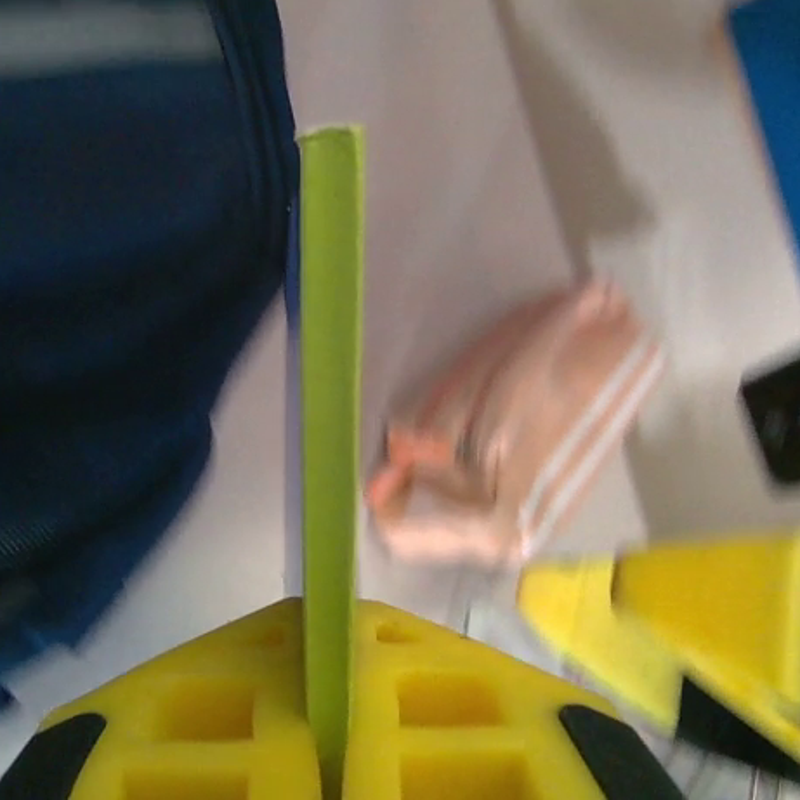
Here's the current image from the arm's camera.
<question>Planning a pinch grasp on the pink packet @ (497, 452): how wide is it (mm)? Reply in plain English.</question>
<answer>The pink packet @ (497, 452) is roughly 99 millimetres across.</answer>
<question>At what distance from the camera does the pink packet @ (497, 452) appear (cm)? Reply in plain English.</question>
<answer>In camera coordinates, the pink packet @ (497, 452) has a depth of 31.8 centimetres.</answer>
